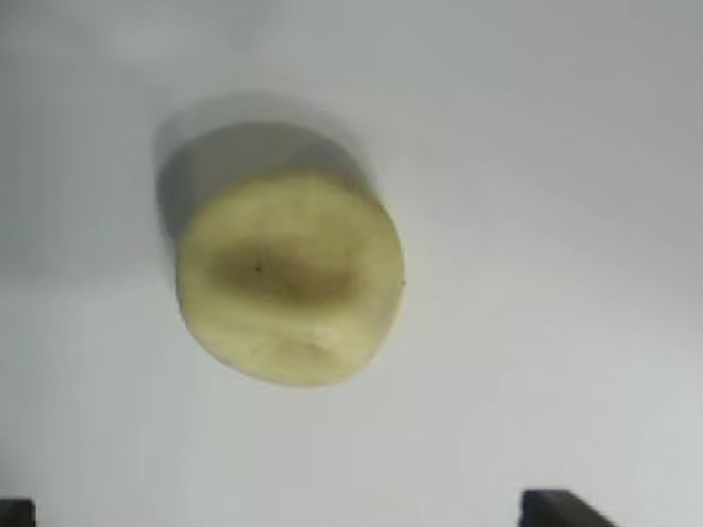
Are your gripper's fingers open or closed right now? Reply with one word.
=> Open
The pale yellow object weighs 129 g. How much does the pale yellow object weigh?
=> 129 g
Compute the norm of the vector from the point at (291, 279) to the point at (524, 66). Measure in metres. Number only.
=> 0.086
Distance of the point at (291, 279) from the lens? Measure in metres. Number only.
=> 0.249
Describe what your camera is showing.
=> A single roundish, pale yellow object sits on a plain whitish surface and casts a grey shadow, with dark gripper tips just visible at the bottom edge.
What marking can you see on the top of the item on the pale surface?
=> It has a darker brownish band across its middle with a tiny dark speck in it.
